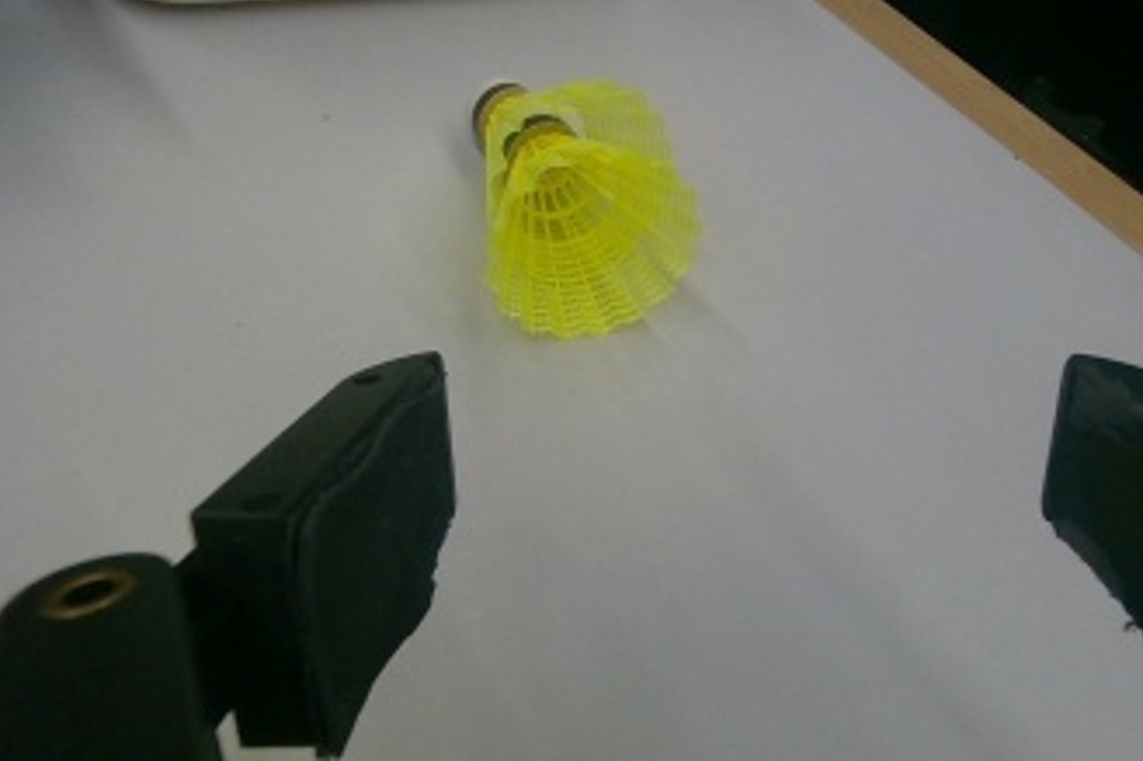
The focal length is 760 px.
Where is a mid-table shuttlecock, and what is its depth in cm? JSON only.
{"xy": [592, 203], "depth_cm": 25.3}
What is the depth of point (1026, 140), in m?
0.43
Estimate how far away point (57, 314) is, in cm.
19.8
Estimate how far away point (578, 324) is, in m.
0.24
